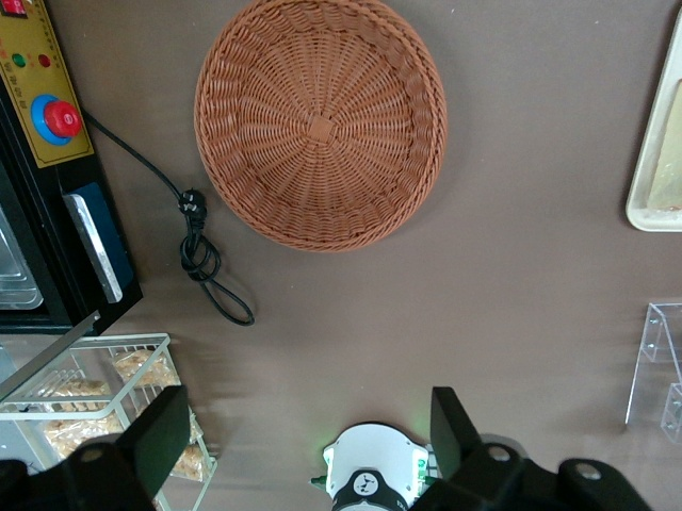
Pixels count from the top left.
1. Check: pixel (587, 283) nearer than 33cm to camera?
no
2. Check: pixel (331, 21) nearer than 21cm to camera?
no
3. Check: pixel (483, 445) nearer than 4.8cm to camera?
no
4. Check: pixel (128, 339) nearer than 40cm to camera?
no
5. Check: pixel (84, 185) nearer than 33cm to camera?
no
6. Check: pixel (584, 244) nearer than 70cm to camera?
yes
